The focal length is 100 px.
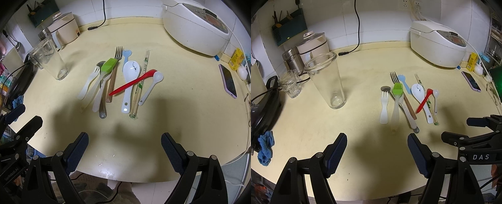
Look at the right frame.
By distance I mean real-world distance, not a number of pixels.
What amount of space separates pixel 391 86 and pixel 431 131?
197 millimetres

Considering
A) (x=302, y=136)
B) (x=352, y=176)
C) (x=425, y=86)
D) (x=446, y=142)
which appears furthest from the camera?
(x=425, y=86)

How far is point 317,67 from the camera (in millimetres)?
181

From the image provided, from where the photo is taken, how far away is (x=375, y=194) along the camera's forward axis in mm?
141

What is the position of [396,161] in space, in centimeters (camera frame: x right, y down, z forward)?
(4.3, 12.5, 18.7)

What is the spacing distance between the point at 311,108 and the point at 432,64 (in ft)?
1.89

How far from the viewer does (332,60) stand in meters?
0.20

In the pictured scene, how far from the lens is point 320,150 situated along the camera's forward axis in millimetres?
208

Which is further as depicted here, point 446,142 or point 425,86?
point 425,86

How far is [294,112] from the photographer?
295mm

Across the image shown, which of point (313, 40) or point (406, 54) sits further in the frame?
point (406, 54)

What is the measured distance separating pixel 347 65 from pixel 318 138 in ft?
1.23

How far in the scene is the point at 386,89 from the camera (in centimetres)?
33.3

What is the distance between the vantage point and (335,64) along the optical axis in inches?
8.44

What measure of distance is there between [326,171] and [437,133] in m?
0.25

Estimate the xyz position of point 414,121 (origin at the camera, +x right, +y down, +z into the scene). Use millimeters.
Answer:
(90, 45, 228)

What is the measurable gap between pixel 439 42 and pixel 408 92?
0.900 ft

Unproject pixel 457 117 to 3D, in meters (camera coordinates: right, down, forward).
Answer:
(0.250, 0.044, 0.241)

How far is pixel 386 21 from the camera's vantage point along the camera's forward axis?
1.559 ft

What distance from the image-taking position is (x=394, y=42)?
1.931ft

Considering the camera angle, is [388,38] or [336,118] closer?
[336,118]

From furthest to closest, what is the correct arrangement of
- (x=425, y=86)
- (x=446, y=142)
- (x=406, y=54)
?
(x=406, y=54) → (x=425, y=86) → (x=446, y=142)

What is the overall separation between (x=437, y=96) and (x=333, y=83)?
31.3cm
